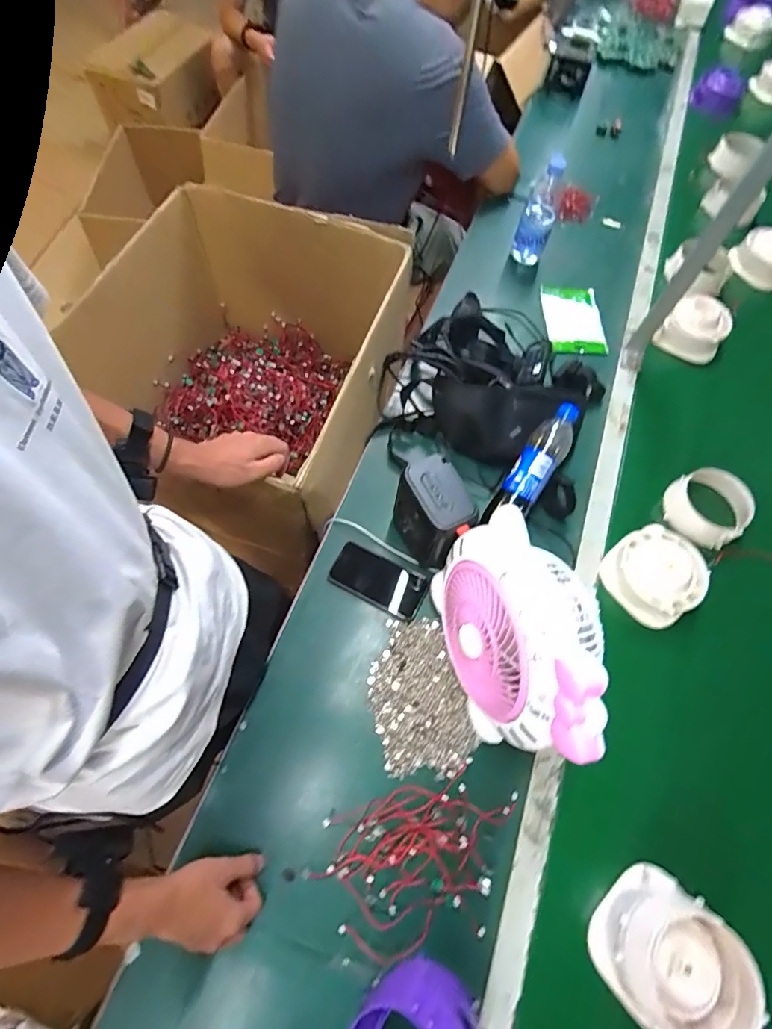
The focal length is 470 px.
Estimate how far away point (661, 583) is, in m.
0.73
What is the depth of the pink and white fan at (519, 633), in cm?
59.2
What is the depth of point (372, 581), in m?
0.74
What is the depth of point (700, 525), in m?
0.78
